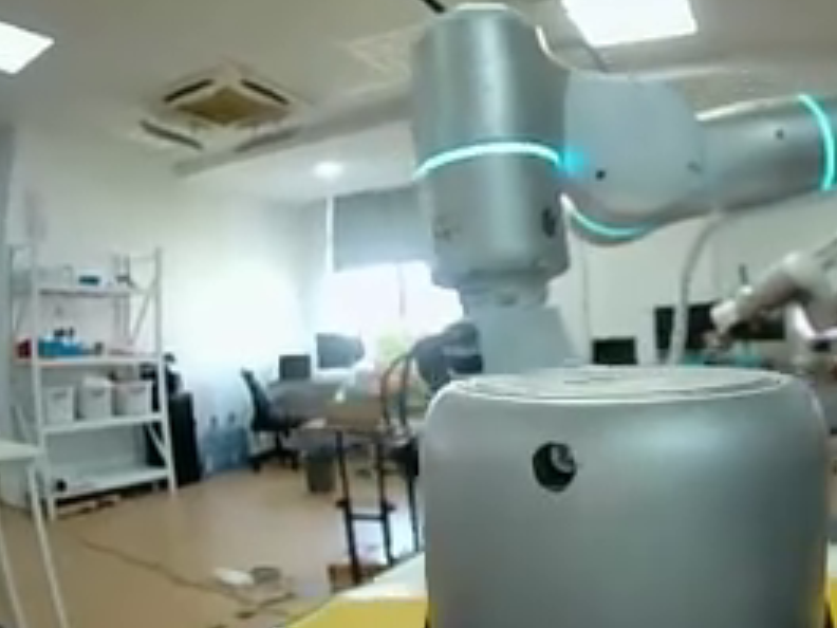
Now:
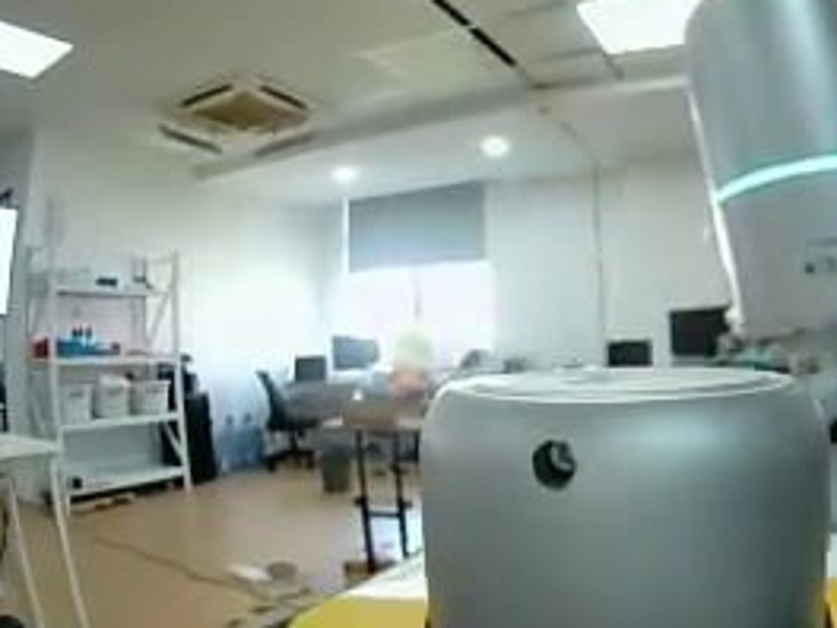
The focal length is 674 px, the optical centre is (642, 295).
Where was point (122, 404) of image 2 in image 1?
[105, 405]
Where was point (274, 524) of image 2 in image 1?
[258, 527]
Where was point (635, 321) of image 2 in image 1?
[619, 319]
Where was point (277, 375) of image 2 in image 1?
[261, 375]
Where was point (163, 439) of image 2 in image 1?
[147, 440]
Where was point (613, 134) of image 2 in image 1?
hidden
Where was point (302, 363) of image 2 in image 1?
[287, 361]
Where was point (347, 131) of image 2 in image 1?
[329, 126]
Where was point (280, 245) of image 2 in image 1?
[263, 242]
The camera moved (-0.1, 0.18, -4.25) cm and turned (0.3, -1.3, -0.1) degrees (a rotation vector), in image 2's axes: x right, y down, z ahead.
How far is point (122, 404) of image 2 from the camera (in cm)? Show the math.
Same point in image 1: (105, 405)
Lens distortion: too large to triangulate
Estimated depth: about 352.2 cm
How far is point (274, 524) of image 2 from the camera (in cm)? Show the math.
Same point in image 1: (258, 527)
Lens distortion: too large to triangulate
Estimated depth: about 323.2 cm
